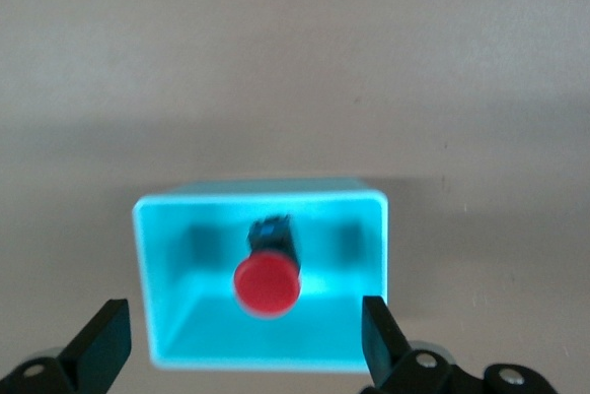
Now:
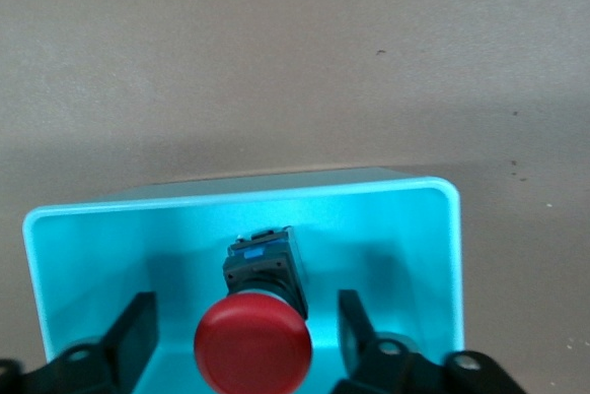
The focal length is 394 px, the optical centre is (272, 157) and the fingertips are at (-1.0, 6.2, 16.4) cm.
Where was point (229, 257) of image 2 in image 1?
[251, 233]
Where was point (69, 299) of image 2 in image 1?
[155, 256]
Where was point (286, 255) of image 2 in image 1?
[287, 234]
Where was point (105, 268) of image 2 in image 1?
[172, 236]
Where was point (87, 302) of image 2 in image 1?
[162, 258]
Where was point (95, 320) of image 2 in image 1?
[166, 270]
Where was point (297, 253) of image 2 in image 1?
[294, 231]
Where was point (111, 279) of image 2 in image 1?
[174, 243]
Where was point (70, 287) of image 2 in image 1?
[155, 250]
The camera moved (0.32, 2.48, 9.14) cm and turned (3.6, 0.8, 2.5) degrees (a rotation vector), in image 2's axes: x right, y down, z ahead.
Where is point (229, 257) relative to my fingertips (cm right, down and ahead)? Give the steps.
In image 1: (251, 233)
Lens distortion: small
With the camera's turn undone = (251, 233) rotated by (-3.6, -0.8, -2.5) degrees = (249, 260)
Shift in x = 249 - 229 = 20 px
Pixels from centre = 249 - 272 = -23 px
Depth = (focal length * move right - pixels from centre * move ahead) / shift = (394 * 0.32 - (-23) * 9.14) / 20 = (126.08 - (-210.22)) / 20 = 336.3 / 20 = 16.8 cm
Right of the camera = (x - centre x) * depth / focal length = (229 - 272) * 16.8 / 394 = -1.8 cm
Down from the camera = (y - centre y) * depth / focal length = (257 - 157) * 16.8 / 394 = 4.3 cm
From the fingertips = (right, down, depth) - fingertips = (-1.8, 4.3, 16.8) - (-1.0, 6.2, 16.4) = (-0.8, -1.9, 0.4) cm
Between the fingers? no
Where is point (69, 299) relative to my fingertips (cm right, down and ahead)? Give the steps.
In image 1: (155, 256)
Lens distortion: small
With the camera's turn undone = (155, 256) rotated by (-3.6, -0.8, -2.5) degrees = (152, 289)
Shift in x = 152 - 69 = 83 px
Pixels from centre = 152 - 272 = -120 px
Depth = (focal length * move right - pixels from centre * move ahead) / shift = (394 * 0.32 - (-120) * 9.14) / 83 = (126.08 - (-1096.8)) / 83 = 1222.88 / 83 = 14.7 cm
Right of the camera = (x - centre x) * depth / focal length = (69 - 272) * 14.7 / 394 = -7.6 cm
Down from the camera = (y - centre y) * depth / focal length = (299 - 157) * 14.7 / 394 = 5.3 cm
From the fingertips = (right, down, depth) - fingertips = (-7.6, 5.3, 14.7) - (-1.0, 6.2, 16.4) = (-6.6, -0.9, -1.7) cm
Between the fingers? no
